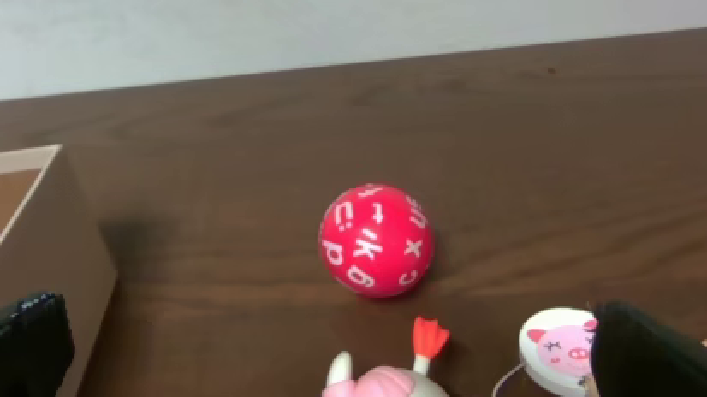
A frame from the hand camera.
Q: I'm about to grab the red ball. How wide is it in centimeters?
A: 5.9
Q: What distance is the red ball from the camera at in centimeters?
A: 28.4
